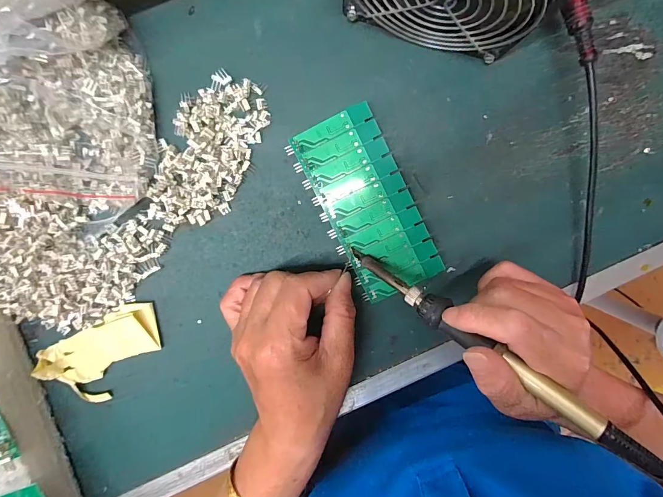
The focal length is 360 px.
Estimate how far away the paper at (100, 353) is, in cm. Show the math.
Edge pixels: (32, 376), (155, 310)
Real size ≈ 10.2 cm
Size in pixels = sqrt((155 - 32)^2 + (376 - 310)^2) = 140 px
Depth = focal length * real size / size in pixels = 360 * 10.2 / 140 = 26.2 cm
